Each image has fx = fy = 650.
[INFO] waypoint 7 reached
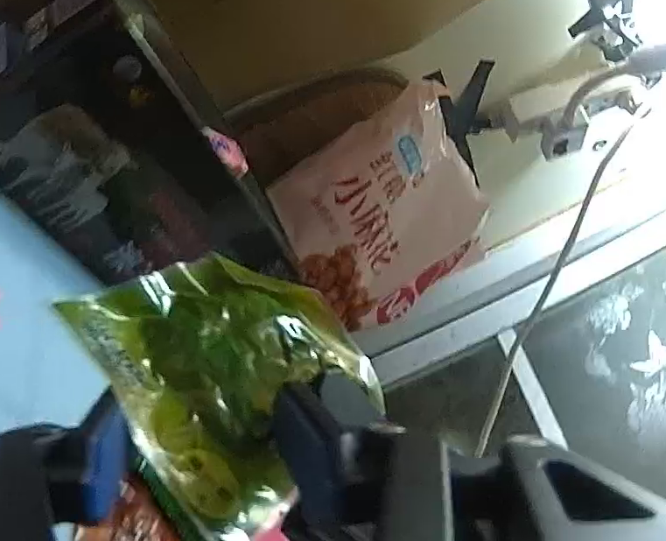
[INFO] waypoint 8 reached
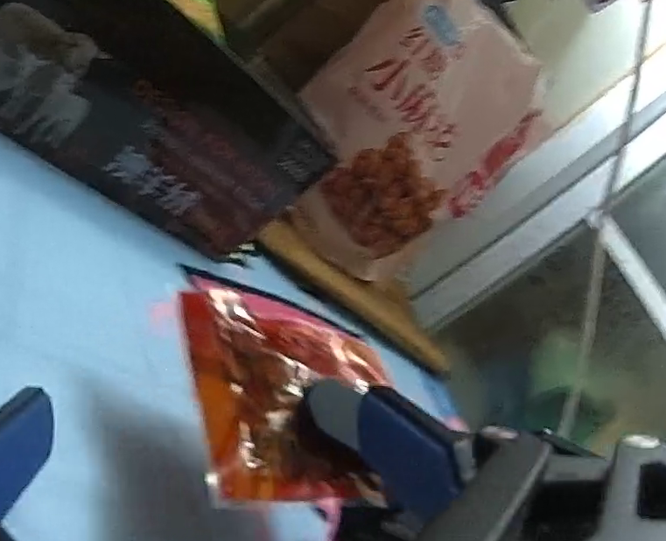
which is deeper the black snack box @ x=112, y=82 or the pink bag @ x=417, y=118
The pink bag is the more distant one.
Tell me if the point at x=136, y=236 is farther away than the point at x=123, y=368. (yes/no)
yes
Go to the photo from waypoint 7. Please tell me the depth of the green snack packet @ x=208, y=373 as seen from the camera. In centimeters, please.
Roughly 15.7 cm.
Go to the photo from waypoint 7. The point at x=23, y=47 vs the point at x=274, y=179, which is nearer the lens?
the point at x=23, y=47
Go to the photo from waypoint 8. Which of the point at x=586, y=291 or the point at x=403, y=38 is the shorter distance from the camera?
Should be the point at x=403, y=38.
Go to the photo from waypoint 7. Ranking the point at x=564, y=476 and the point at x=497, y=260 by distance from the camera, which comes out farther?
The point at x=497, y=260, it's more distant.
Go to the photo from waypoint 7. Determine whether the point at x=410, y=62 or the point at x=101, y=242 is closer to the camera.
The point at x=101, y=242 is closer to the camera.
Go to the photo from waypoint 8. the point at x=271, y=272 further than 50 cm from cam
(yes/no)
no
